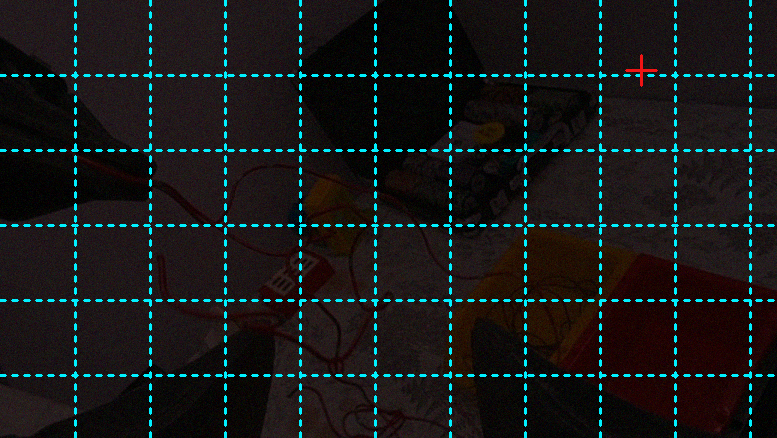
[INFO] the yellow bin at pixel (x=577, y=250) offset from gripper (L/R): Right: 0.200 metres.
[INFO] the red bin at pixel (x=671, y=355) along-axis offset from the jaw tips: 0.166 metres.
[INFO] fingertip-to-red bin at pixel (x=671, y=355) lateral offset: Right: 0.273 metres.
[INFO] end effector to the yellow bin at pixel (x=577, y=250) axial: 0.267 metres.
